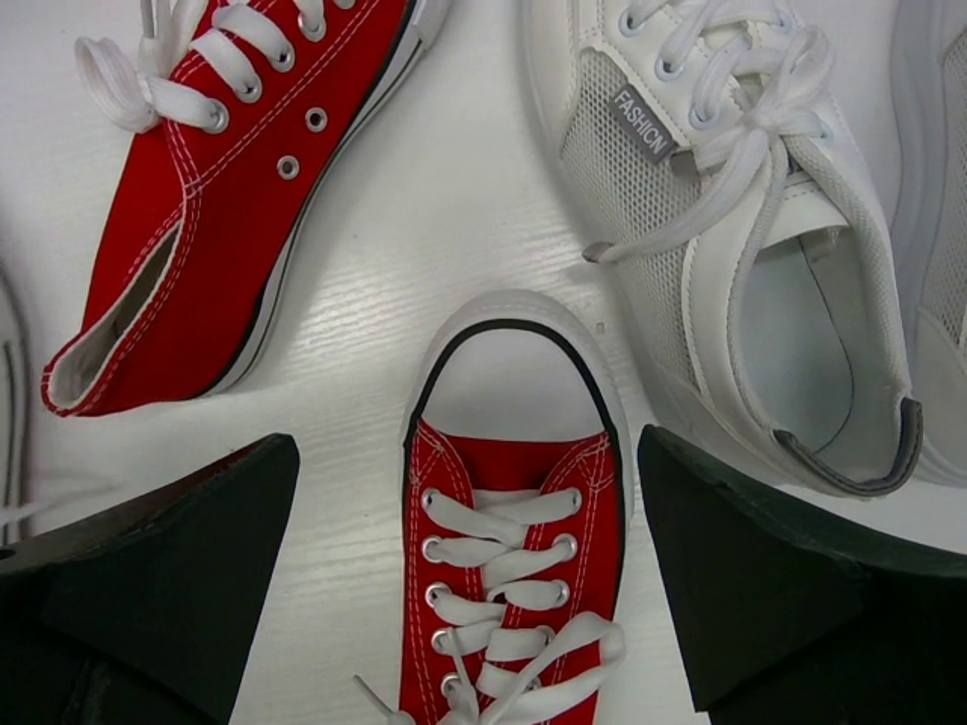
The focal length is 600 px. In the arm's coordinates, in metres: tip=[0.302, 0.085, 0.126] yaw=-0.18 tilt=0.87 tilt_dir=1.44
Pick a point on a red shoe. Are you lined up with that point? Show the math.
Red shoe: at (519, 499)
Spot straight below the gripper: (482, 421)
Offset right in the picture ≈ 0.012 m
Offset up in the picture ≈ -0.026 m
Picture right, in the arm's axes = (cos(yaw), sin(yaw)) = (cos(-0.18), sin(-0.18)) = (0.984, -0.179)
Picture up, in the arm's axes = (-sin(yaw), cos(yaw)) = (0.179, 0.984)
Move = offset right × picture right + offset up × picture up = 0.012 × (0.984, -0.179) + (-0.026) × (0.179, 0.984) = (0.007, -0.028) m
New position = tip + move = (0.302, 0.085) + (0.007, -0.028) = (0.309, 0.057) m
Length of the move = √(0.007² + (-0.028)²) = 0.029 m
Lined up (within 0.02 m)? 0.029 ≥ 0.02, so no
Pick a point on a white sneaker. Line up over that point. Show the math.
White sneaker: at (722, 185)
Spot straight below the gripper: (482, 421)
Offset right in the picture ≈ 0.069 m
Offset up in the picture ≈ 0.067 m
Picture right, in the arm's axes = (cos(yaw), sin(yaw)) = (cos(-0.18), sin(-0.18)) = (0.984, -0.179)
Picture up, in the arm's axes = (-sin(yaw), cos(yaw)) = (0.179, 0.984)
Move = offset right × picture right + offset up × picture up = 0.069 × (0.984, -0.179) + 0.067 × (0.179, 0.984) = (0.080, 0.054) m
New position = tip + move = (0.302, 0.085) + (0.080, 0.054) = (0.382, 0.139) m
Length of the move = √(0.080² + 0.054²) = 0.097 m
Lined up already (within 0.02 m)? 0.097 ≥ 0.02, so no
